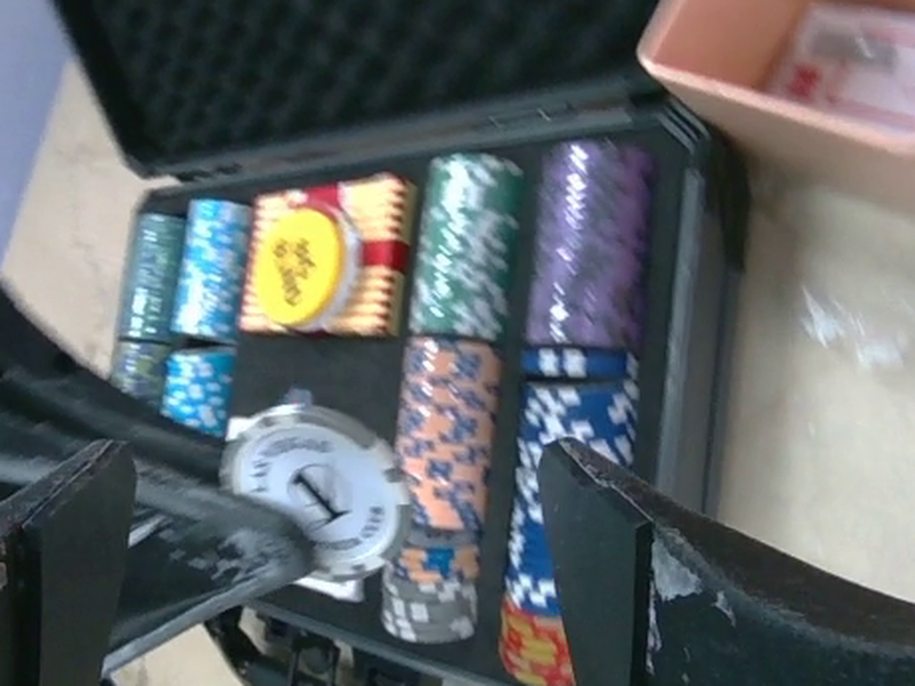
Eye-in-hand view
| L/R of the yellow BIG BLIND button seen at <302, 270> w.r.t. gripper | Left |
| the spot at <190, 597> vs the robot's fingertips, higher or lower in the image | Lower |
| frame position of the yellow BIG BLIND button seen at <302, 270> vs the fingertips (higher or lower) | Higher |
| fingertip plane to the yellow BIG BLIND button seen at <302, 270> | 177 mm |
